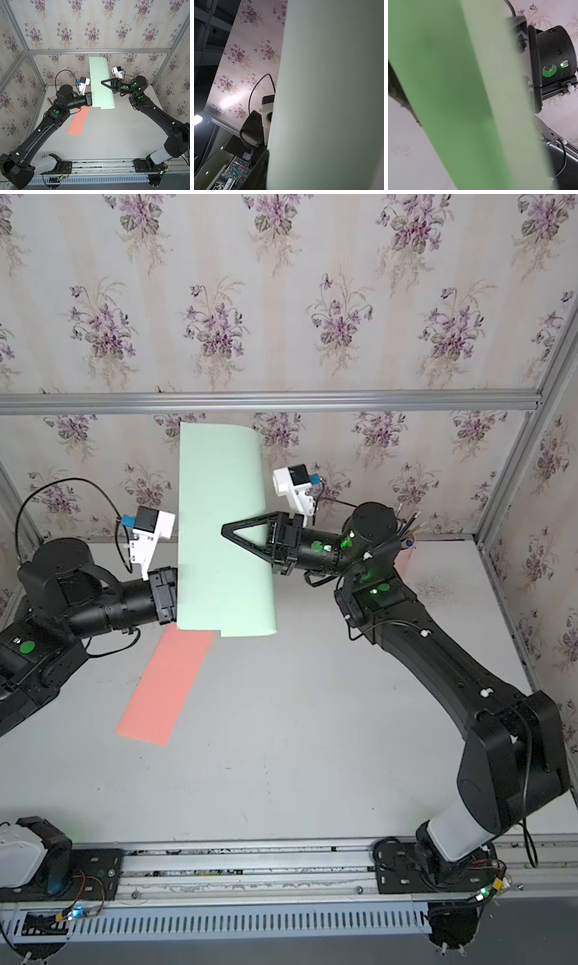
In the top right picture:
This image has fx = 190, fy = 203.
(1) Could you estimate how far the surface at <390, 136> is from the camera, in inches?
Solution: 23.0 inches
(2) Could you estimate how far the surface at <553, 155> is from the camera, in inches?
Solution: 11.8 inches
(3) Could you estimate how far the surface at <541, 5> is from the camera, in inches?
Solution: 25.8 inches
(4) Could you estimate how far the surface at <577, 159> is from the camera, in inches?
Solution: 12.5 inches
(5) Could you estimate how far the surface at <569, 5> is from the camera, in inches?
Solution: 25.2 inches
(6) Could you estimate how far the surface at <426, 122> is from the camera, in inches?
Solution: 3.5 inches
